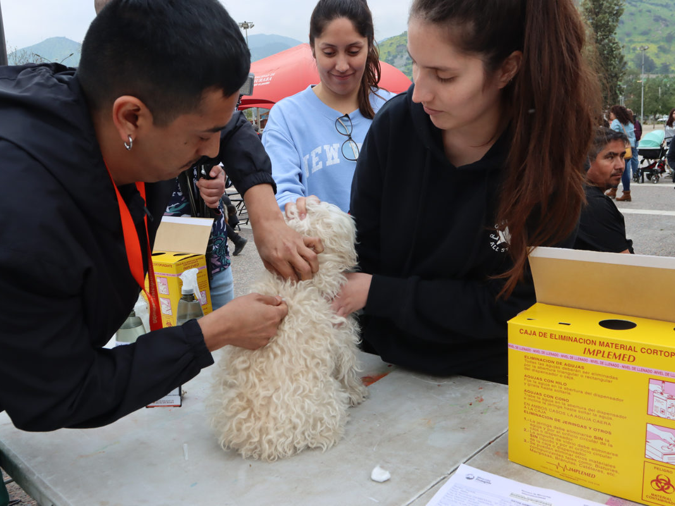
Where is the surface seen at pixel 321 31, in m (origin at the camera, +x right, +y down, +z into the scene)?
(-0.07, -1.00, 2.34)

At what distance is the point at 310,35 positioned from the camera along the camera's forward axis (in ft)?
8.10

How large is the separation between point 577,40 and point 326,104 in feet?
4.70

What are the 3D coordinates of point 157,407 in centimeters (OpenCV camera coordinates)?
(-51, 44, 146)

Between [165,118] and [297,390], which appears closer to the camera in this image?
[165,118]

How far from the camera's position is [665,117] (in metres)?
41.0

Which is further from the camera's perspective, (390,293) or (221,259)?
(221,259)

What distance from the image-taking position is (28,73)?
1.04m

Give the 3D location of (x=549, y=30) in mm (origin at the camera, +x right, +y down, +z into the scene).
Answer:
(485, -509, 1188)

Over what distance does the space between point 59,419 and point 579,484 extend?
101cm

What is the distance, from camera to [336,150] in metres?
2.45

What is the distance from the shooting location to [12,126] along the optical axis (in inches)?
34.1

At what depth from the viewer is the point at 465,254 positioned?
1.47m

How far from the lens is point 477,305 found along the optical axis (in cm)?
146

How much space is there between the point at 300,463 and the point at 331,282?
1.44 ft

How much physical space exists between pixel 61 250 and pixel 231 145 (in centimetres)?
73

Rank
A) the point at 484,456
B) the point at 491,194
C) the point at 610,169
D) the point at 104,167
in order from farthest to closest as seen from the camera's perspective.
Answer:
1. the point at 610,169
2. the point at 491,194
3. the point at 484,456
4. the point at 104,167

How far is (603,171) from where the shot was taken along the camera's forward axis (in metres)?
3.50

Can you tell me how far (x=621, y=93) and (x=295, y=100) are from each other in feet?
117

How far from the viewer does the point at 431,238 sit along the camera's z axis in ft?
4.98

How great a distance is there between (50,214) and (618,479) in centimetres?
113

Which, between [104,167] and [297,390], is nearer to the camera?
[104,167]

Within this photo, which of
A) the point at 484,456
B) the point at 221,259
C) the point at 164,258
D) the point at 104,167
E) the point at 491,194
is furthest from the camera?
the point at 221,259
